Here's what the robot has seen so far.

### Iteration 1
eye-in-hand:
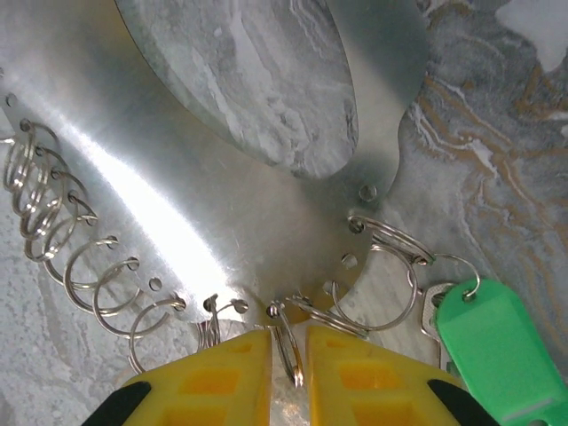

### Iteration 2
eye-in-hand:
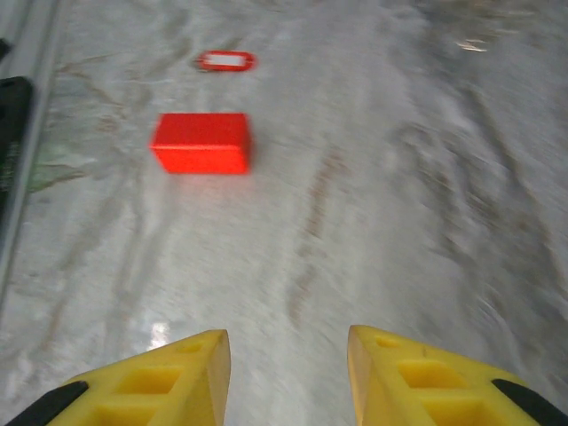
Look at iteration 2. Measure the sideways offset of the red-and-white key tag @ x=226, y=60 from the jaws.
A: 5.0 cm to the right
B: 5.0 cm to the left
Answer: B
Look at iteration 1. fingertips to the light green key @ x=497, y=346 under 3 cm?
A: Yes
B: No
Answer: B
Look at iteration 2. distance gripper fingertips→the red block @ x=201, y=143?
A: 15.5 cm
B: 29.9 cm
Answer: A
